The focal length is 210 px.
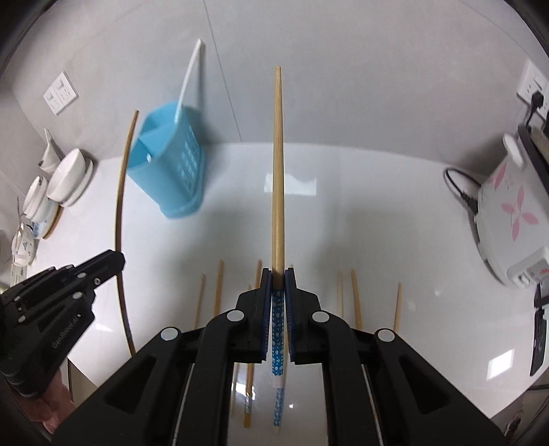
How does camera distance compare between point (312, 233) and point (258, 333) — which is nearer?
point (258, 333)

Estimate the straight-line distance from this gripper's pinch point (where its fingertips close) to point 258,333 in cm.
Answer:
6.1

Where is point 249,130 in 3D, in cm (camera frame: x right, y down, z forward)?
(-5.7, -17.2, 36.4)

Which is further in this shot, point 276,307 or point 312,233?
point 312,233

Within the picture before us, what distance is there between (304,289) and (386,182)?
0.749 feet

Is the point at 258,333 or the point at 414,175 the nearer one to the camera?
the point at 258,333

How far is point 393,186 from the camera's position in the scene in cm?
32.3

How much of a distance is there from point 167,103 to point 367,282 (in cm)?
44.8

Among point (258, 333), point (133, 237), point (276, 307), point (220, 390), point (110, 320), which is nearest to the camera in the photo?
point (220, 390)

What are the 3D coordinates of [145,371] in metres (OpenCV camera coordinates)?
(-0.043, 0.048, 0.045)

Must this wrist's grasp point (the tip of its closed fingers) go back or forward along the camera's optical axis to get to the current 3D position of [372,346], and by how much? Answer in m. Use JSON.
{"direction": "back", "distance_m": 0.069}

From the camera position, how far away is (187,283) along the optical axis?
0.907 feet

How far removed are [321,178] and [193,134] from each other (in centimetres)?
23.7

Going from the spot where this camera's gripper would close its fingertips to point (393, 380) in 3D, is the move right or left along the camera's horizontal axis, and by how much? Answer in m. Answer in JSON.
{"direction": "right", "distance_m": 0.031}

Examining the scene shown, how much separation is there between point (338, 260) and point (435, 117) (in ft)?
0.979

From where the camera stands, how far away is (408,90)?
23.0cm

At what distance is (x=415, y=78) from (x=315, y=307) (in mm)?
335

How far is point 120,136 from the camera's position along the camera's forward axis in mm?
377

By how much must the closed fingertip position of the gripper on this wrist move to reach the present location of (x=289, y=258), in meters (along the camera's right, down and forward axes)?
(0.012, 0.010, 0.154)

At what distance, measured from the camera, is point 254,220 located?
1.035ft

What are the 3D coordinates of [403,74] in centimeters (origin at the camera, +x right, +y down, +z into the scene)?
(18.0, -21.7, 20.9)

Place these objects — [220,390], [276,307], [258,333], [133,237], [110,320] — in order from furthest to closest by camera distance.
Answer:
[133,237] > [110,320] > [276,307] > [258,333] > [220,390]

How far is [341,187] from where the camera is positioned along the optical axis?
33.0 cm

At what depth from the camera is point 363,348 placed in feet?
0.204

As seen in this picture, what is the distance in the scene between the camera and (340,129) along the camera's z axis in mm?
332

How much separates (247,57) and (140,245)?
1.151ft

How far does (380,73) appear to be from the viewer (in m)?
0.222
